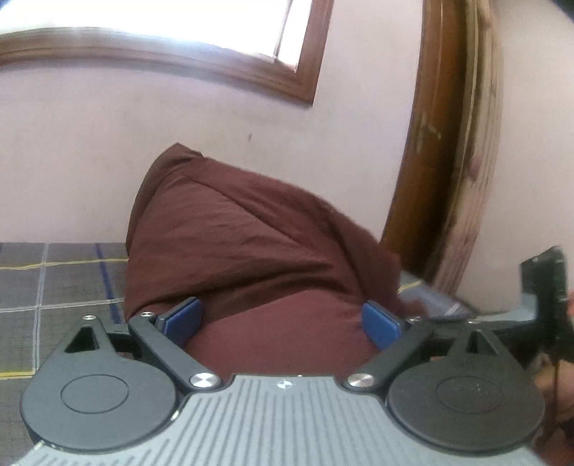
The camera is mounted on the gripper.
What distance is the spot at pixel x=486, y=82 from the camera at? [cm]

Roughly 88.6 cm from the viewpoint.

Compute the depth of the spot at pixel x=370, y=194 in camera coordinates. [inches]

Approximately 33.2 in.

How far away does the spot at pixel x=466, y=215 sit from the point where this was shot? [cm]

Estimated at 116.3 cm.

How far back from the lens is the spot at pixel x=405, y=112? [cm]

Maybe 80.4 cm.

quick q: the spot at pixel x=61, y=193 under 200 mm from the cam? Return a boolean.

false

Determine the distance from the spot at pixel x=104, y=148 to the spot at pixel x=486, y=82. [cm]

They're about 158.3 cm apart.

